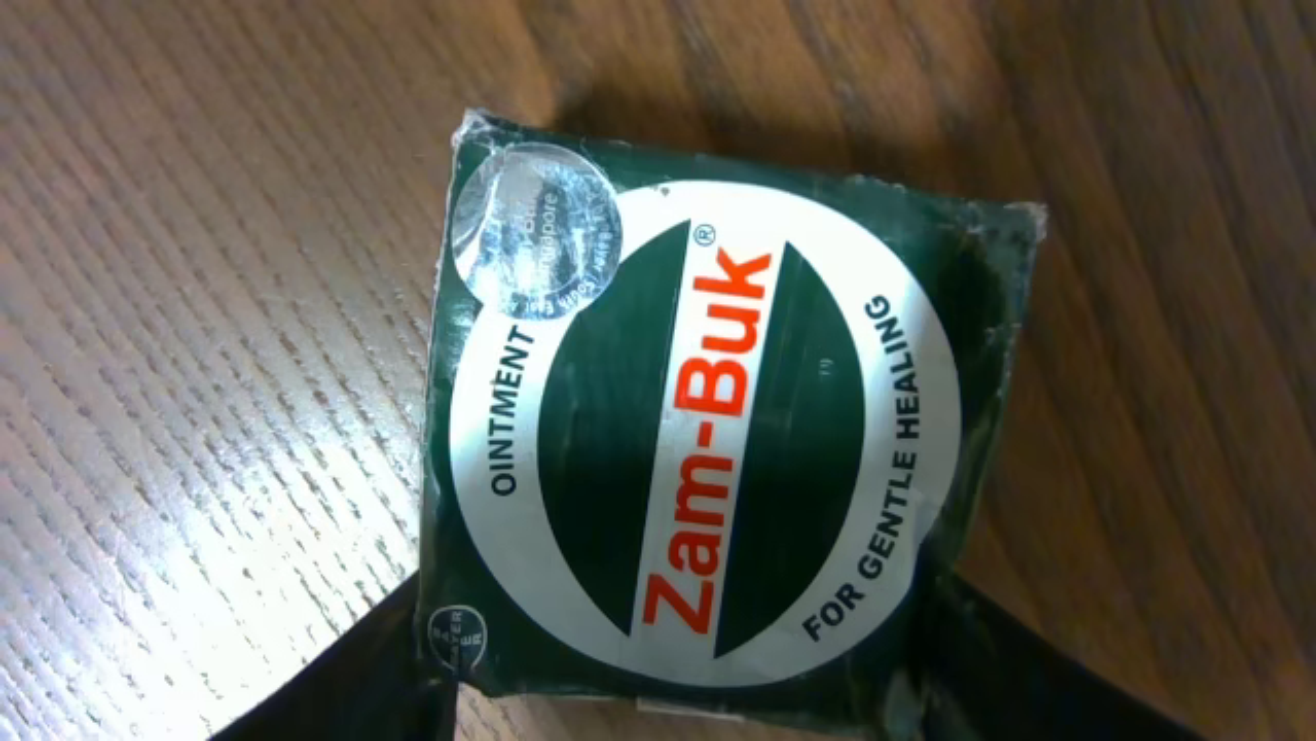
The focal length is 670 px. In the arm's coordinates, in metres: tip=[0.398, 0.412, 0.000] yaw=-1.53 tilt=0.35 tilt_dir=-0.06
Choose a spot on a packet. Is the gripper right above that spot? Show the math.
Packet: pixel (728, 326)
Going straight down, the gripper lands at: (650, 612)
Error right in the picture ~ 0.008 m
Error up in the picture ~ 0.041 m
Picture right, in the arm's axes = (cos(yaw), sin(yaw)) = (cos(-1.53), sin(-1.53)) = (0.041, -0.999)
Picture up, in the arm's axes = (-sin(yaw), cos(yaw)) = (0.999, 0.041)
Move = error right * picture right + error up * picture up = 0.008 * (0.041, -0.999) + 0.041 * (0.999, 0.041) = (0.041, -0.006) m
New position = tip + move = (0.398, 0.412) + (0.041, -0.006) = (0.439, 0.406) m
Length of the move = sqrt(0.041**2 + (-0.006)**2) = 0.041 m
Lined up (within 0.02 m)? 0.041 >= 0.02, so no
